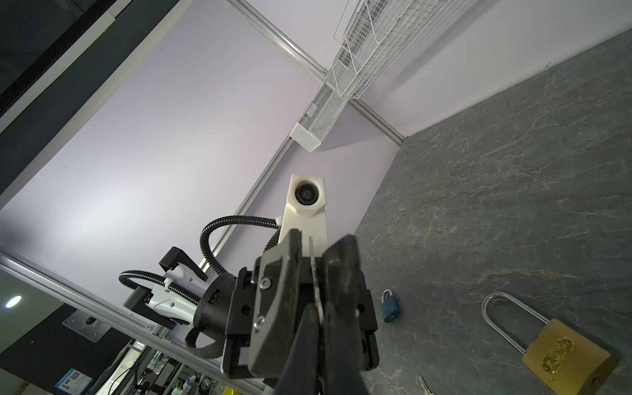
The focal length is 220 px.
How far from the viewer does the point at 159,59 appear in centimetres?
76.8

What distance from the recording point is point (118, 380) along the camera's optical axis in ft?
2.38

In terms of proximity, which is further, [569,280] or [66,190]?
[66,190]

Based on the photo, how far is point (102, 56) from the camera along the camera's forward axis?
1439 mm

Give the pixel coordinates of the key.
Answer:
(315, 284)

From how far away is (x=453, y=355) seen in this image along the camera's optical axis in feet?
1.03

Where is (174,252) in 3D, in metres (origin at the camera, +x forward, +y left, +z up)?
(0.341, 0.224, -0.090)

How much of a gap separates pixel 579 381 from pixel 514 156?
1.067 feet

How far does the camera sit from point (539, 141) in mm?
381

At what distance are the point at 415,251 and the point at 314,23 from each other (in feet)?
2.42

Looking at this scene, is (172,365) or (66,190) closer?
(66,190)

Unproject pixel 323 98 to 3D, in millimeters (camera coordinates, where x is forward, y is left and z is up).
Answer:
(795, -13, 309)

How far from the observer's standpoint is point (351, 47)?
67.9 centimetres

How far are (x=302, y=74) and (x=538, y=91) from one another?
721 mm

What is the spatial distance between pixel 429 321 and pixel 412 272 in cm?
10.5

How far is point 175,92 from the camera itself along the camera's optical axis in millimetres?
767

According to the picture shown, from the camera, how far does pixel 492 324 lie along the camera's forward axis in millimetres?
286

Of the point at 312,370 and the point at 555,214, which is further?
the point at 555,214
